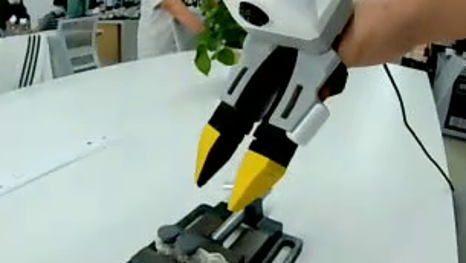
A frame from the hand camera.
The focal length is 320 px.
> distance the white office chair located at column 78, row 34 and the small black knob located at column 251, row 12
I get 3.442 m.
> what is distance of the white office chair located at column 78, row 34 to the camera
Looks like 2.920 m.
